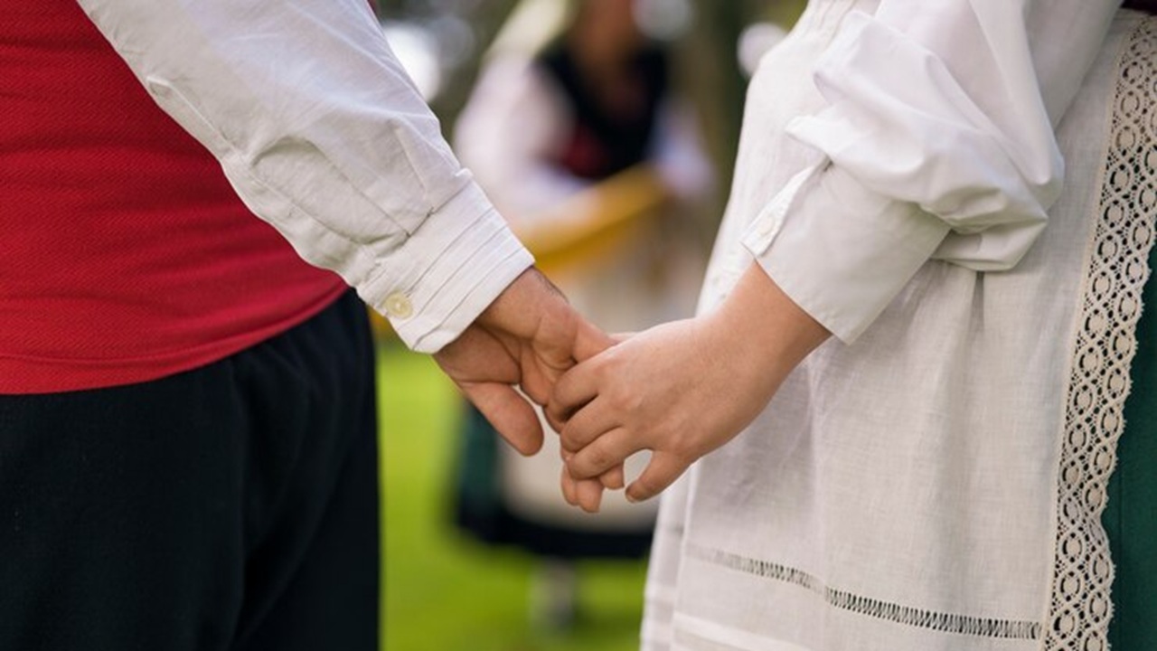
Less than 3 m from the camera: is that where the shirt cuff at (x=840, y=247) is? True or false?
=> true
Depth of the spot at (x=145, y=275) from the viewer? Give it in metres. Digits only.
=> 1.2
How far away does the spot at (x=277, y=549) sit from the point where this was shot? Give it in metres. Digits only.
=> 1.4
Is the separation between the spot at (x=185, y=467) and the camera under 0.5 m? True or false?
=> false
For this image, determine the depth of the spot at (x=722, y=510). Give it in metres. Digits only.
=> 1.3
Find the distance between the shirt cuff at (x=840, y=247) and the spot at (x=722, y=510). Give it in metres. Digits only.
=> 0.2
